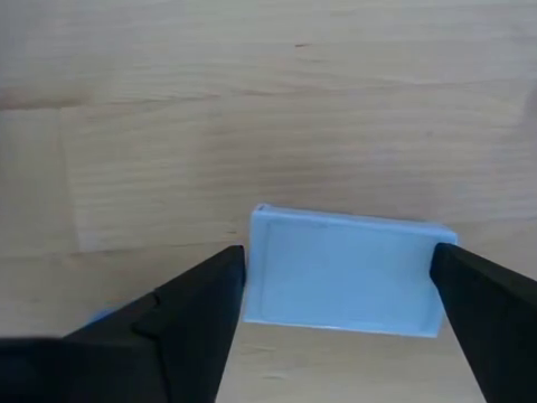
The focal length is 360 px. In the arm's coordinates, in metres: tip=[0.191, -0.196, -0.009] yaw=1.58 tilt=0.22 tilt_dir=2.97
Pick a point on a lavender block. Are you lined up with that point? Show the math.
Lavender block: pixel (279, 269)
Spot straight below the gripper: (345, 261)
Error right in the image ≈ -0.020 m
Error up in the image ≈ -0.002 m
Image right, in the arm's axes = (cos(yaw), sin(yaw)) = (cos(1.58), sin(1.58)) = (-0.009, 1.000)
Image up, in the arm's axes = (-sin(yaw), cos(yaw)) = (-1.000, -0.009)
Move = error right × image right + error up × image up = -0.020 × (-0.009, 1.000) + (-0.002) × (-1.000, -0.009) = (0.002, -0.020) m
Goal = tip + move = (0.191, -0.196) + (0.002, -0.020) = (0.193, -0.216) m
Length of the move = √(0.002² + (-0.020)²) = 0.02010 m
Lined up (within 0.02 m)? 0.02010 ≥ 0.02, so no
